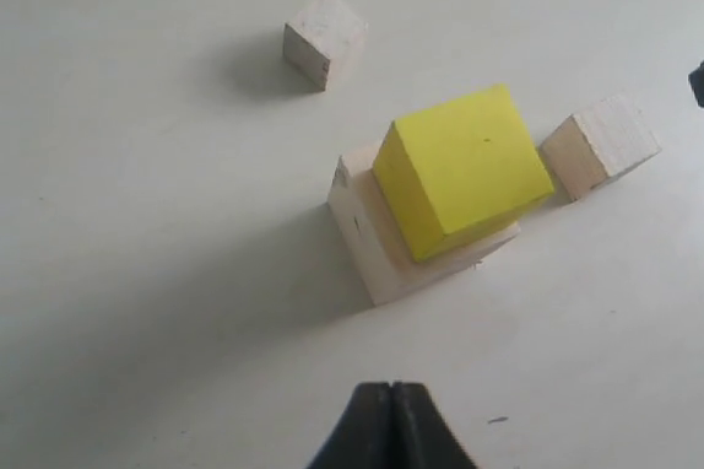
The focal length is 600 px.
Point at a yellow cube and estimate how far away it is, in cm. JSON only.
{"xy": [459, 171], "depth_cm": 27.7}
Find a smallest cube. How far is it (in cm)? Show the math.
Location: (604, 141)
Edges: (579, 112), (617, 178)
Size in the image = √((617 − 579)² + (178 − 112)²) = 76 px
True size ≈ 5.0 cm
Depth = focal length × true size ÷ size in the image = 600 × 5.0 ÷ 76 = 39.5 cm
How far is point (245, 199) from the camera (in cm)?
39.7
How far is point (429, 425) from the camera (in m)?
0.10
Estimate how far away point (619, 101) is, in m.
0.41
